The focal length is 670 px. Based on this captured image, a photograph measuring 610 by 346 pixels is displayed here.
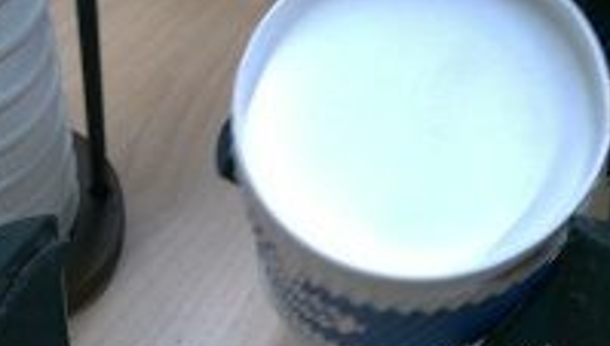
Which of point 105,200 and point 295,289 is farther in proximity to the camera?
point 105,200

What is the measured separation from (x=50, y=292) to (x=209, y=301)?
6.10 inches

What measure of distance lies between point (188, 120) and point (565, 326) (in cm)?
23.0

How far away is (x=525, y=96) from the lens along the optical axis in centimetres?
10.6

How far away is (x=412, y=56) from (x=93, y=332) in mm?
164

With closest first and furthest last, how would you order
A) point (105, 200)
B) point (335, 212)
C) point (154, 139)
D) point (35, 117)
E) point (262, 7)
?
point (335, 212), point (35, 117), point (105, 200), point (154, 139), point (262, 7)

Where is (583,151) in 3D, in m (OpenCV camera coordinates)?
(0.041, -0.003, 0.103)

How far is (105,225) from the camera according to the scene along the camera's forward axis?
243mm

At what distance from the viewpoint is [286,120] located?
0.105 m

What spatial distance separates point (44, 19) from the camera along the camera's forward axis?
7.04 inches

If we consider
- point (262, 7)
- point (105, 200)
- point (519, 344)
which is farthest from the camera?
point (262, 7)

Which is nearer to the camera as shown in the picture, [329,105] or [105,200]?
[329,105]

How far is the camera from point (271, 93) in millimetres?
107

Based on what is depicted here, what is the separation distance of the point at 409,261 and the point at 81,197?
0.593 ft

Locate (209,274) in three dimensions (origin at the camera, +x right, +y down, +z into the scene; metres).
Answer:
(-0.037, 0.039, 0.249)

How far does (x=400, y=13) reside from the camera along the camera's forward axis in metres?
0.111

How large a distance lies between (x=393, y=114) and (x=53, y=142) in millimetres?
133

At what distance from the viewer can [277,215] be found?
9.9 cm

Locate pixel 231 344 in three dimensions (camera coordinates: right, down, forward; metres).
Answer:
(-0.026, 0.061, 0.230)

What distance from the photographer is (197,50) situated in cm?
33.8

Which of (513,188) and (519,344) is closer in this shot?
(513,188)

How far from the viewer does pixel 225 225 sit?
0.267 m

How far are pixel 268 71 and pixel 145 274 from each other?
0.156 meters
